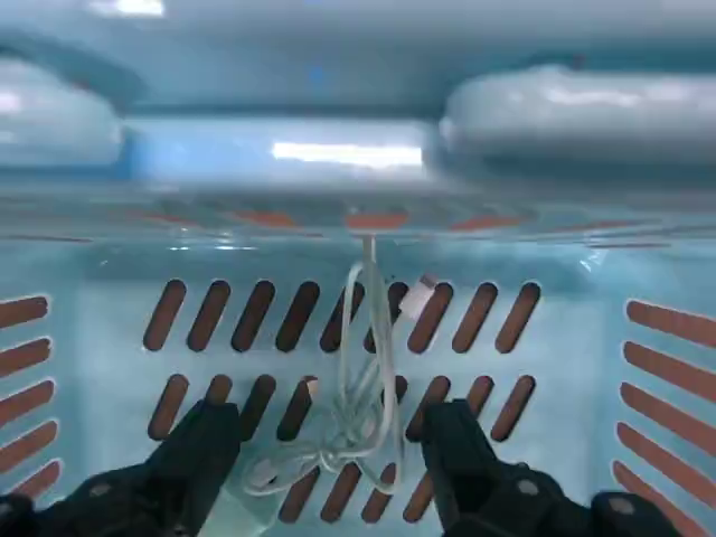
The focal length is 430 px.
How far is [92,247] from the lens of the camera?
0.20 m

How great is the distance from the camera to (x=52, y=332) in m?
0.19

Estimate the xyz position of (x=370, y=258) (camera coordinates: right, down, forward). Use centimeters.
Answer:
(0.4, -0.7, 20.1)

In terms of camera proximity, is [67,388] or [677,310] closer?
[677,310]

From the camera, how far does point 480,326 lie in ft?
0.71

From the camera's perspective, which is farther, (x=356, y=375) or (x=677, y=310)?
(x=356, y=375)

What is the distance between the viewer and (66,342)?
20.1cm

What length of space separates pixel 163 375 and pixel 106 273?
5.7cm

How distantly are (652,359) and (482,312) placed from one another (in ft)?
0.24

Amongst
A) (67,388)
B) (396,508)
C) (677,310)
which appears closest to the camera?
(677,310)

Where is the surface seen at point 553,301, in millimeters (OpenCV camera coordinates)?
(96, 14, 215)

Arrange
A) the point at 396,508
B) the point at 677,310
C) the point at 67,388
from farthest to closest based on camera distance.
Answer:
the point at 396,508 → the point at 67,388 → the point at 677,310

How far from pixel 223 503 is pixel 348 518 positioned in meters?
0.07

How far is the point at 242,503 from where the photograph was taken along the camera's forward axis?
0.649 feet

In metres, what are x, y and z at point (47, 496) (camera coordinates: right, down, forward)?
(-0.140, 0.099, 0.191)

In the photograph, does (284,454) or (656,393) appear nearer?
(656,393)

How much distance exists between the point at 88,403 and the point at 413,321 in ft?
0.54

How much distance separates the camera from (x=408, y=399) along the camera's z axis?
0.720 feet

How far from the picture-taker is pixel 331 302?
8.39 inches

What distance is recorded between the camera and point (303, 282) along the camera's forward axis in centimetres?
21.2

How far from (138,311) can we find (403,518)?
17.3cm

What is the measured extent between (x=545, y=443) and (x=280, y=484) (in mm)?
138

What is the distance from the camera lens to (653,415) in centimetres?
18.0
